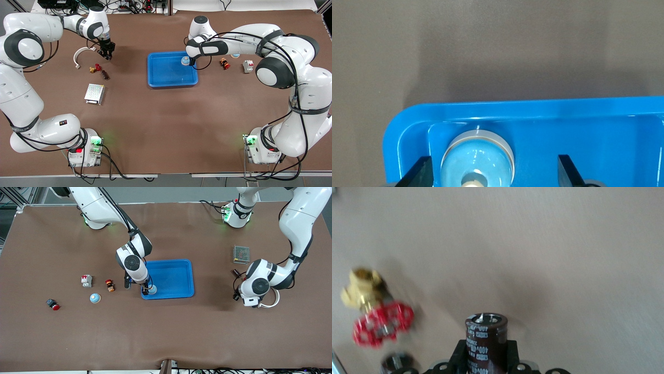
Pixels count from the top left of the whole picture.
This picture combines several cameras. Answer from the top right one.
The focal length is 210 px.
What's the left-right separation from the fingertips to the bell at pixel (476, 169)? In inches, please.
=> 0.5 inches to the left
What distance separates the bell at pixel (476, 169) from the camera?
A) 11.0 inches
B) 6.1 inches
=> B)
